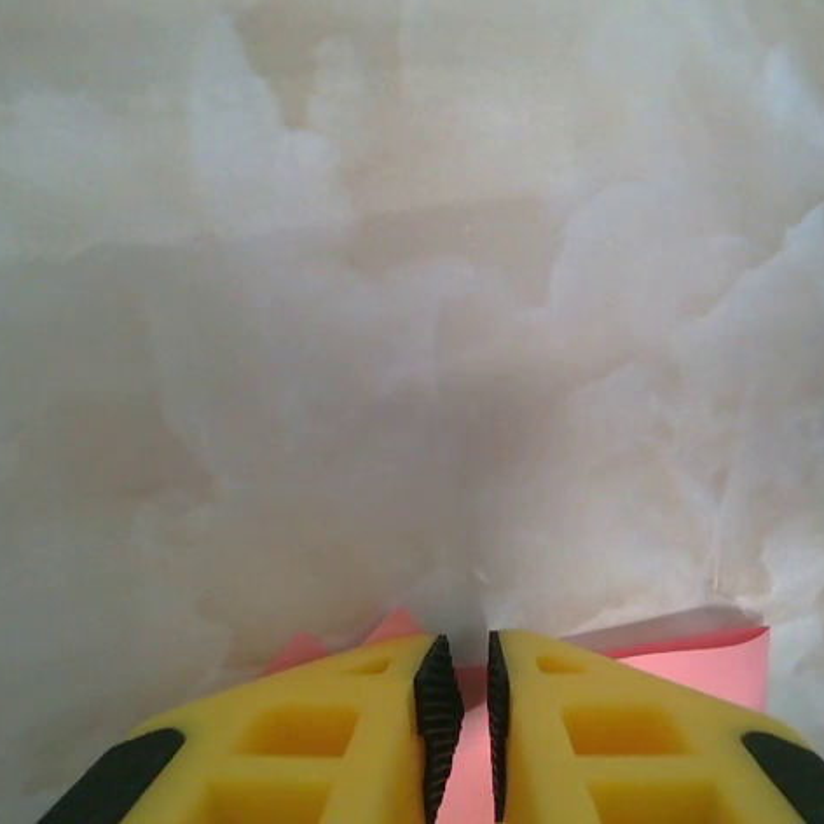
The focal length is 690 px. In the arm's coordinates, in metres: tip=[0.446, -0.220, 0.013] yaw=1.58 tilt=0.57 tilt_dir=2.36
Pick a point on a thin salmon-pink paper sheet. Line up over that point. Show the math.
Thin salmon-pink paper sheet: at (723, 662)
Where the gripper would land: (460, 661)
Gap right in the picture ≈ 0.047 m
Gap up in the picture ≈ -0.008 m
Picture right, in the arm's axes = (cos(yaw), sin(yaw)) = (cos(1.58), sin(1.58)) = (-0.009, 1.000)
Picture up, in the arm's axes = (-sin(yaw), cos(yaw)) = (-1.000, -0.009)
Move = gap right · picture right + gap up · picture up = 0.047 · (-0.009, 1.000) + (-0.008) · (-1.000, -0.009) = (0.008, 0.047) m
Target = tip + move = (0.446, -0.220) + (0.008, 0.047) = (0.454, -0.173) m
Length of the move = √(0.008² + 0.047²) = 0.048 m
Already lined up (within 0.02 m)? 0.048 ≥ 0.02, so no
